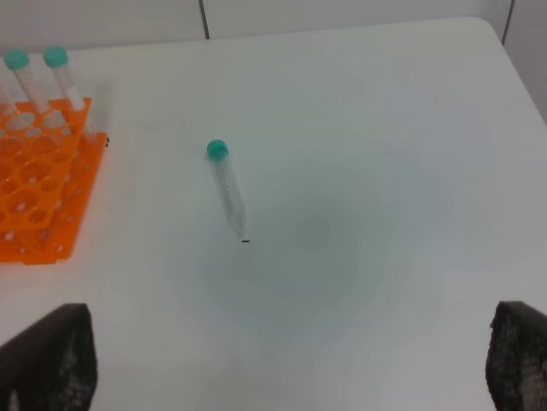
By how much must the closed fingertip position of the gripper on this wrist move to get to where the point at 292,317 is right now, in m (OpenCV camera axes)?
(0.012, 0.055, 0.289)

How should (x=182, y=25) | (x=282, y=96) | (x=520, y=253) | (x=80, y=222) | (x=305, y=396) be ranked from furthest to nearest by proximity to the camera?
(x=182, y=25)
(x=282, y=96)
(x=80, y=222)
(x=520, y=253)
(x=305, y=396)

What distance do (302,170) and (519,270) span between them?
21.2cm

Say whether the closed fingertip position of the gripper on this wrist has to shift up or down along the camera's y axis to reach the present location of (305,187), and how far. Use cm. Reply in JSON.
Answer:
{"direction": "up", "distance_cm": 5.1}

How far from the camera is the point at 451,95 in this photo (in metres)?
0.568

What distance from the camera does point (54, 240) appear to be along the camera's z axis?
1.521 ft

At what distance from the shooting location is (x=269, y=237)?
0.463m

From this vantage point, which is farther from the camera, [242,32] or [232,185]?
[242,32]

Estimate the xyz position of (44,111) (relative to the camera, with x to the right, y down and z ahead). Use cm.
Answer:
(-22.4, -9.5, 51.2)

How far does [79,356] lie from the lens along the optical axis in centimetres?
10.9

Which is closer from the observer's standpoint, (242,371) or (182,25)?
(242,371)

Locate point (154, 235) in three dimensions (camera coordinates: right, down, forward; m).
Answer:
(-0.109, 0.024, 0.478)

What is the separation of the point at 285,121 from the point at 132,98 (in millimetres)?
192

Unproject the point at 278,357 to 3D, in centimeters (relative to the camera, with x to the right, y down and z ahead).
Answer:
(0.5, 11.1, 38.8)

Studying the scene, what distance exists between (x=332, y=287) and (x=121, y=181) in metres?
0.247

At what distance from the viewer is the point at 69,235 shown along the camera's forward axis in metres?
0.470

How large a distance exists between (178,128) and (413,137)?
0.834 feet

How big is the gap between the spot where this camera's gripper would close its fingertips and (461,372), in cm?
29.3

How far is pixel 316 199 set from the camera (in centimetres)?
48.8

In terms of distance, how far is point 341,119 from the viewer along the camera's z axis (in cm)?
55.9

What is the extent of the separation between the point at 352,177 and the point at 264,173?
87 mm

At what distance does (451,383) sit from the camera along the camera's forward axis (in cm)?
36.4

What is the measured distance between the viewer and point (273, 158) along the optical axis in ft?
1.736

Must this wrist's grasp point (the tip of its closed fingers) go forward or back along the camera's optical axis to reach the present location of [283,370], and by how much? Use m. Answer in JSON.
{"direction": "forward", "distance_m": 0.261}

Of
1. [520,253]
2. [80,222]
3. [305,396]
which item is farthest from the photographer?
[80,222]

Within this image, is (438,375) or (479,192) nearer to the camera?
(438,375)
